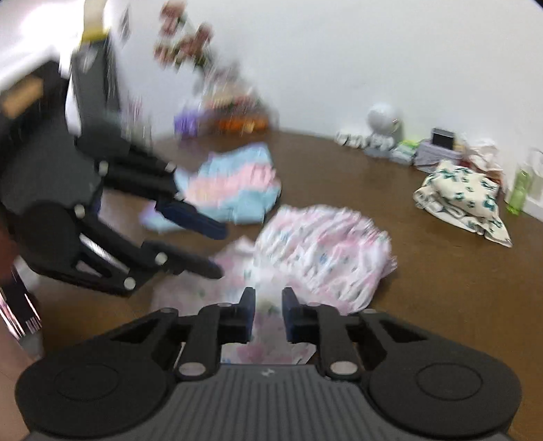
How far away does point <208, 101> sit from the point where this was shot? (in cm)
81.4 centimeters
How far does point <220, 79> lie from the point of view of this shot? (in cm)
86.5 centimeters
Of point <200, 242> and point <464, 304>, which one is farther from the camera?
point <200, 242>
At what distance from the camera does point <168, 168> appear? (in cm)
22.2 centimeters
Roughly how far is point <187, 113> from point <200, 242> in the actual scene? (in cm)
74.2 centimeters
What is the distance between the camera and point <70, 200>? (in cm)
13.9 centimeters
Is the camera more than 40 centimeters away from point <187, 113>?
yes
